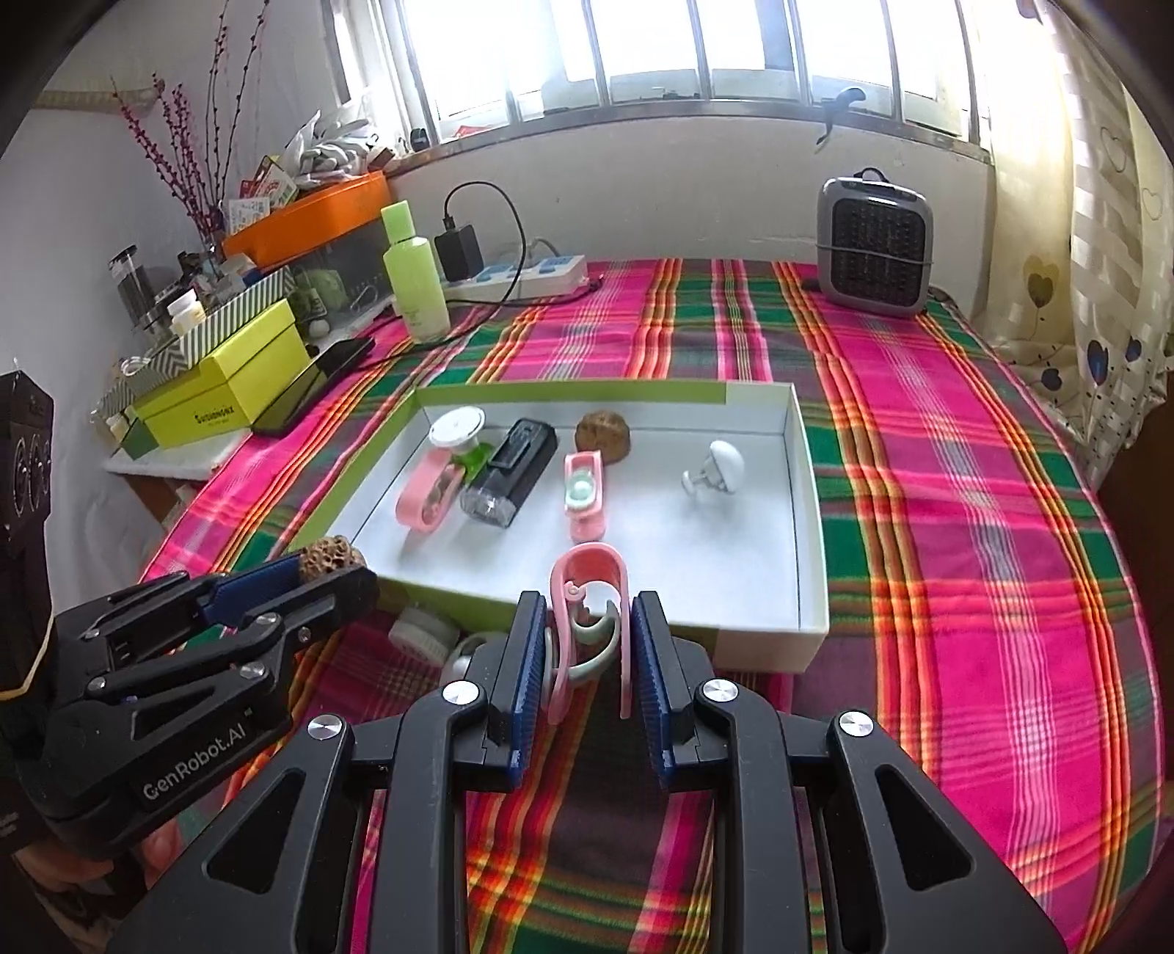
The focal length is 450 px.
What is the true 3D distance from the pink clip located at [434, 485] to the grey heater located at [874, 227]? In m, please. approx 0.421 metres
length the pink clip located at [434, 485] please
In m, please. around 0.046 metres
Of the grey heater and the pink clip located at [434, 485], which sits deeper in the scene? The grey heater is further away.
